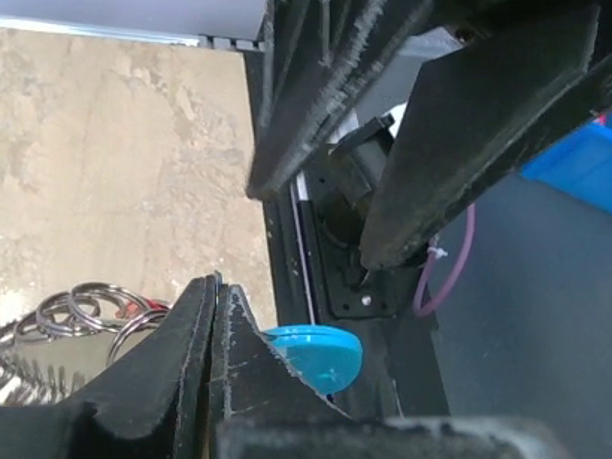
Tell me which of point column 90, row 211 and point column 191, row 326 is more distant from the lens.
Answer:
Point column 90, row 211 is the farther one.
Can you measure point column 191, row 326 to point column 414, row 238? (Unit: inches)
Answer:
~3.0 inches
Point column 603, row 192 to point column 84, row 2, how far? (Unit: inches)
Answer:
25.8 inches or so.
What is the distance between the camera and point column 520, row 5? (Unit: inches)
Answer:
Roughly 6.5 inches from the viewpoint.
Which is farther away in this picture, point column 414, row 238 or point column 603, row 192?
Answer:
Point column 603, row 192 is more distant.
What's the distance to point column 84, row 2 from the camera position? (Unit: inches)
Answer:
The depth is 25.5 inches.
